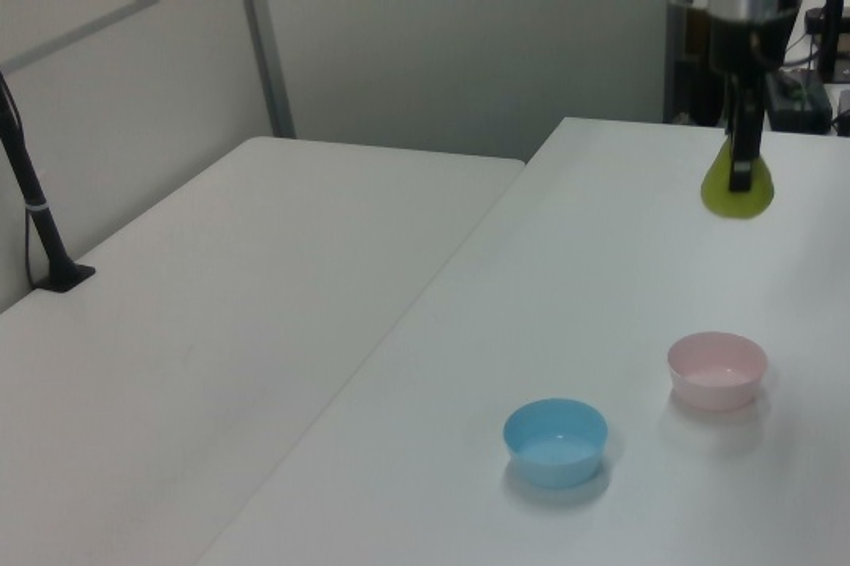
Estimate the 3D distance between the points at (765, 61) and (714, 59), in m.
0.051
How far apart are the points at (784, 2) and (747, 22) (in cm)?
3.7
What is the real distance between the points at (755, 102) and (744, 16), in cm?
8.5
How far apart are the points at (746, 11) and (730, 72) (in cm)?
6.1
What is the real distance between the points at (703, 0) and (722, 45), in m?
0.047
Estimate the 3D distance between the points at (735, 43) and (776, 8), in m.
0.049
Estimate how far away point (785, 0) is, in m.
0.918
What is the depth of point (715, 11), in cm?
93.8
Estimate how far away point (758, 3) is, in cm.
91.2
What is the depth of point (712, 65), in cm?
97.7
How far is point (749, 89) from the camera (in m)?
0.965
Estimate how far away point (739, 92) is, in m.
0.967
